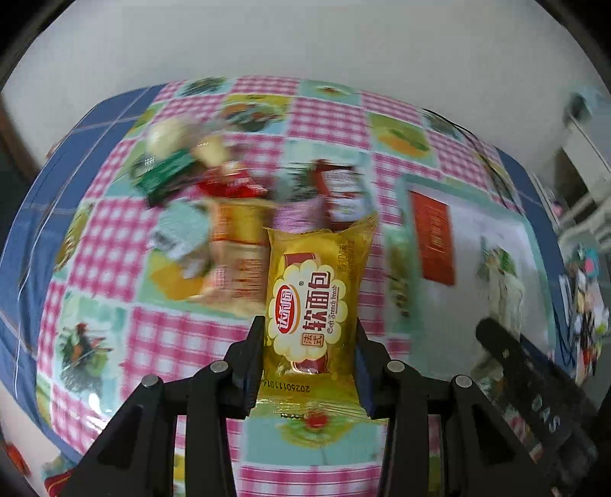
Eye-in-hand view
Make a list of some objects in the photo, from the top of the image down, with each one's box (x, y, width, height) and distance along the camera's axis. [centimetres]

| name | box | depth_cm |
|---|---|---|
| white round object | [146, 116, 43, 44] | 22.3 |
| green box | [136, 149, 60, 58] | 21.1 |
| red candy wrapper | [197, 168, 70, 30] | 19.1 |
| red packet | [411, 192, 44, 94] | 24.5 |
| purple wrapped snack | [273, 195, 51, 39] | 19.8 |

